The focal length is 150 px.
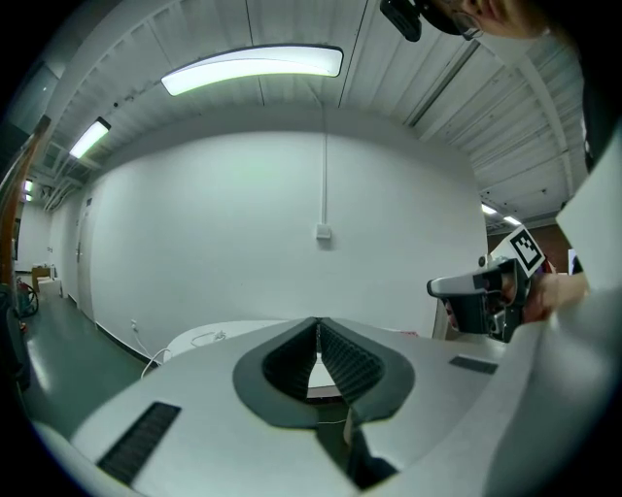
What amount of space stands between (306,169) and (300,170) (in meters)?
0.04

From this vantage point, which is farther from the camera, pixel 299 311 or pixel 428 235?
pixel 428 235

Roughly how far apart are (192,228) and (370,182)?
1.37m

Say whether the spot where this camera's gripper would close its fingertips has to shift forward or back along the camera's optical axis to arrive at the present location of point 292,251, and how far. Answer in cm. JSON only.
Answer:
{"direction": "forward", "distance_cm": 82.3}

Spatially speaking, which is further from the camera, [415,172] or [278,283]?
[415,172]

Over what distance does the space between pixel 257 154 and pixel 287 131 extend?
32.9cm

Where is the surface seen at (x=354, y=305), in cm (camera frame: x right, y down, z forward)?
(28.0, 39.3, 93.7)

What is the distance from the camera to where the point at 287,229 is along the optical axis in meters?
0.94

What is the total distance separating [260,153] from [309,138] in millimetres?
407

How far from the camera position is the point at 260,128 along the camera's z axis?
1.00 metres

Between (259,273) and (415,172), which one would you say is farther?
(415,172)

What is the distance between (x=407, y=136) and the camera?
44.05 inches

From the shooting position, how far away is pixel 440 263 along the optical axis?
102.4 cm

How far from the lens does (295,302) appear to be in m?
0.91

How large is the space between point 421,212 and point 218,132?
6.225 feet

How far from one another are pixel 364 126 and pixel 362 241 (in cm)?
108.5

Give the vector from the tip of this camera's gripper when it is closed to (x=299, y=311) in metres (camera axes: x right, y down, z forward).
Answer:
(-0.093, 0.361, 0.794)

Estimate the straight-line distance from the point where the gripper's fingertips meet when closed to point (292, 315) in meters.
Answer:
0.89

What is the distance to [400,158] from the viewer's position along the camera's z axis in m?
1.08

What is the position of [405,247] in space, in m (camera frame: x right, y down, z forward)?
(0.703, -0.004, 1.004)

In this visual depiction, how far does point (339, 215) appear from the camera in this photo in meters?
0.98

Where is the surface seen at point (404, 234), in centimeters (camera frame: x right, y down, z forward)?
(70.1, -10.1, 101.2)

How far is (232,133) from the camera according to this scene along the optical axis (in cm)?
97.7

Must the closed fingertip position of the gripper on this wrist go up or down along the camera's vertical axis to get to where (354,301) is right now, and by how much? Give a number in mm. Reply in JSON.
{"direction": "down", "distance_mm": 312}

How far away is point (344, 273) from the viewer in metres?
0.95
